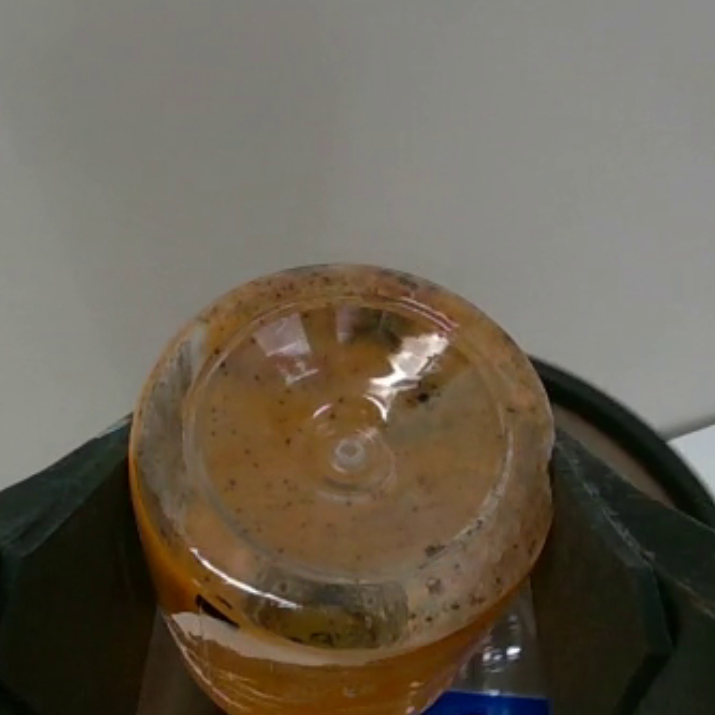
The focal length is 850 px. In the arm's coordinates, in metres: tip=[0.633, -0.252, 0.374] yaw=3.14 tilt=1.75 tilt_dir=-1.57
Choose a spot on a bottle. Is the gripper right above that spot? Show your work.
Bottle: pixel (342, 434)
Spot straight below the gripper: (347, 439)
Offset right in the picture ~ 0.000 m
Offset up in the picture ~ -0.015 m
Picture right, in the arm's axes = (cos(yaw), sin(yaw)) = (cos(3.14), sin(3.14)) = (-1.000, 0.002)
Picture up, in the arm's axes = (-sin(yaw), cos(yaw)) = (-0.002, -1.000)
Move = offset right * picture right + offset up * picture up = 0.000 * (-1.000, 0.002) + (-0.015) * (-0.002, -1.000) = (0.000, 0.015) m
Target = tip + move = (0.633, -0.252) + (0.000, 0.015) = (0.633, -0.237) m
Distance to move = sqrt(0.000**2 + 0.015**2) = 0.015 m
Lined up (within 0.02 m)? 0.015 < 0.02, so yes
